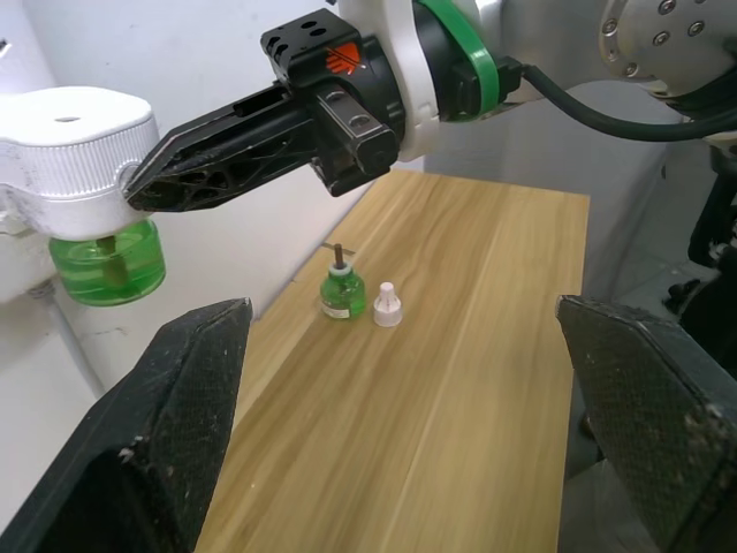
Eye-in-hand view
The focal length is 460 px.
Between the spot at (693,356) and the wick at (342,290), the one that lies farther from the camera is the wick at (342,290).
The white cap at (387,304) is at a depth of 43.4cm.
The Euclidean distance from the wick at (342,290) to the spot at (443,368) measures 12.0cm.
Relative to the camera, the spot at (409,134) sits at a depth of 17.3cm.
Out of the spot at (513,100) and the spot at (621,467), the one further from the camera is the spot at (513,100).
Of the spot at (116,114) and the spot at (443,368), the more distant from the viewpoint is the spot at (443,368).
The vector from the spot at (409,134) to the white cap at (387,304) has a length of 27.3cm.
